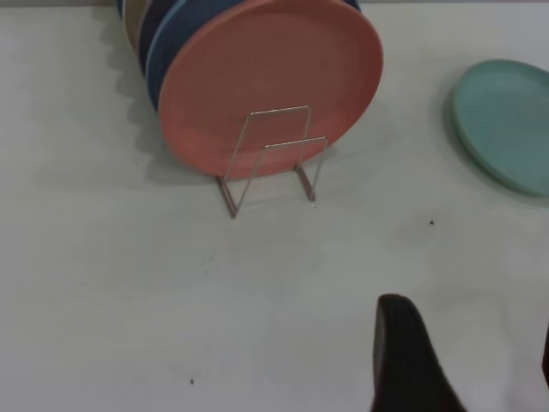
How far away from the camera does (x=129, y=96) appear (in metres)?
0.543

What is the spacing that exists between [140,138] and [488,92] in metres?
0.413

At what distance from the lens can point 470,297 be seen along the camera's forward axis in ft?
1.648

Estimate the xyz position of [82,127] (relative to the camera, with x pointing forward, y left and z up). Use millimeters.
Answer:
(514, 192, 82)

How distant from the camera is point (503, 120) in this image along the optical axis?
2.043ft

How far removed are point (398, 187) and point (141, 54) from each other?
0.287 meters

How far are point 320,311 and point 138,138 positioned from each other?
0.800ft

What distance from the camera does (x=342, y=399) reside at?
43.2cm

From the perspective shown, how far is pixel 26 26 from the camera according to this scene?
22.03 inches

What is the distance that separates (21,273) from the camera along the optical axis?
1.425 feet

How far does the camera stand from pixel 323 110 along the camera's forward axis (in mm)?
505

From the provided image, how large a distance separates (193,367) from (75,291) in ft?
0.380

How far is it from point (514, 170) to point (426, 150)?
99 millimetres

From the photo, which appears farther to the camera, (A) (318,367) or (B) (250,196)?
(B) (250,196)

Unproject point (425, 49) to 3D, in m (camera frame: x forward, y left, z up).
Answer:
(0.671, -0.184, 0.206)

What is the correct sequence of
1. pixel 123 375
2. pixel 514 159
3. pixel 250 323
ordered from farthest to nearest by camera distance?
pixel 514 159 → pixel 250 323 → pixel 123 375

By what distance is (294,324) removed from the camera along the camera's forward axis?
456 millimetres

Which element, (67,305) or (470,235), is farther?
(470,235)

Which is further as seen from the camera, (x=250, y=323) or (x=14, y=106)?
(x=14, y=106)

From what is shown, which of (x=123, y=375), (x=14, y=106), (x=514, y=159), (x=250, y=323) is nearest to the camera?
(x=123, y=375)

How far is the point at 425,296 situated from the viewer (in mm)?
493

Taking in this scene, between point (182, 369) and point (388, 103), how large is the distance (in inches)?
14.79

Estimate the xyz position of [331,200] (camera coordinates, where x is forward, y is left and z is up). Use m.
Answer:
(0.529, -0.051, 0.012)
